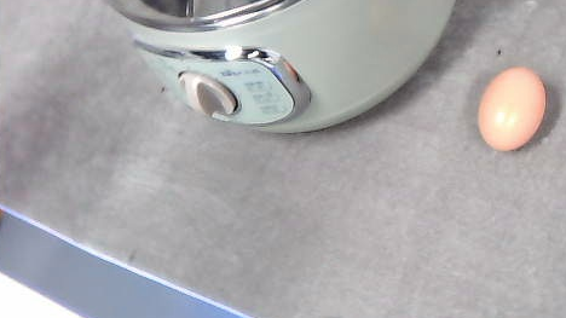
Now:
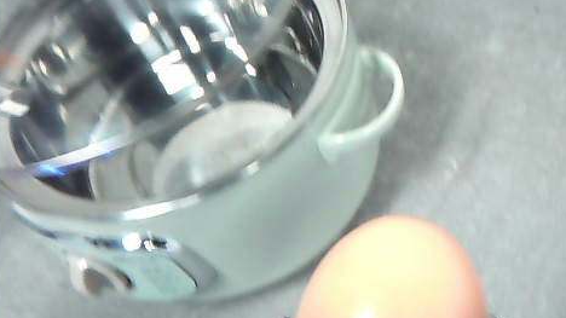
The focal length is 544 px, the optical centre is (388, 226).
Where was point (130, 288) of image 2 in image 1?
[236, 108]
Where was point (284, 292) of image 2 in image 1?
[372, 126]
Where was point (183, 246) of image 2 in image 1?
[281, 59]
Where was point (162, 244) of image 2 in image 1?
[263, 55]
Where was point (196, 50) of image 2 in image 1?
out of view
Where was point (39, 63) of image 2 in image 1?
out of view
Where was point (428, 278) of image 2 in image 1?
moved
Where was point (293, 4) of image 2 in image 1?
out of view
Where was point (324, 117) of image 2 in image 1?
out of view
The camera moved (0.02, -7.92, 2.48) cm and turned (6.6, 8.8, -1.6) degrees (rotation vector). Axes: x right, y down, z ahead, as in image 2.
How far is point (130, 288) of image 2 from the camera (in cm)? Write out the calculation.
Match in image 1: (236, 108)
Lens distortion: small
Corrected for the turn = (236, 108) rotated by (-6.6, -8.8, 1.6) degrees = (148, 162)
Parallax in y = 162 - 288 = -126 px
Pixels from centre = 162 - 226 = -64 px
Depth = (focal length * move down - pixels from centre * move ahead) / parallax = (544 * (-7.92) - (-64) * 2.48) / (-126) = (-4308.48 - (-158.72)) / (-126) = -4149.76 / (-126) = 32.9 cm
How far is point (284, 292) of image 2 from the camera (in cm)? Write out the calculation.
Match in image 1: (372, 126)
Lens distortion: small
Corrected for the turn = (372, 126) rotated by (-6.6, -8.8, 1.6) degrees = (290, 187)
Parallax in y = 187 - 292 = -105 px
Pixels from centre = 187 - 226 = -39 px
Depth = (focal length * move down - pixels from centre * move ahead) / parallax = (544 * (-7.92) - (-39) * 2.48) / (-105) = (-4308.48 - (-96.72)) / (-105) = -4211.76 / (-105) = 40.1 cm
